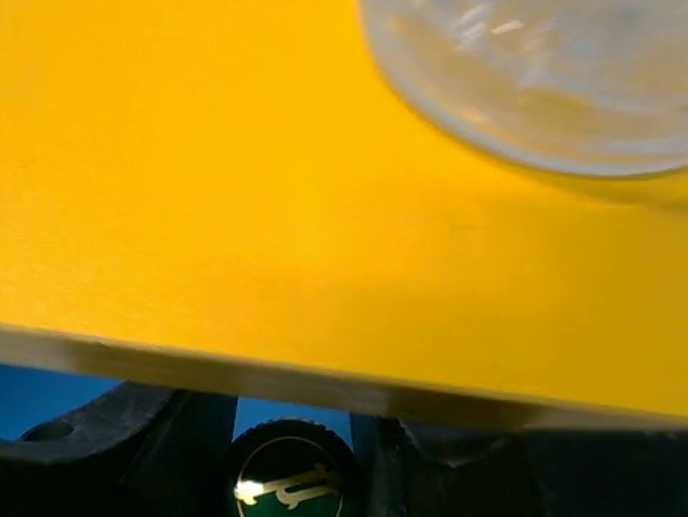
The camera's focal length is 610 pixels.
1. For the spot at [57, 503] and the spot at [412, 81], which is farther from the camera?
spot at [412, 81]
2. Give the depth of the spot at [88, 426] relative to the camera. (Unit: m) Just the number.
0.07
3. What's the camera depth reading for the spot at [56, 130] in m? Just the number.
0.07
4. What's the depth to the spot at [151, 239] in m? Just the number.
0.07
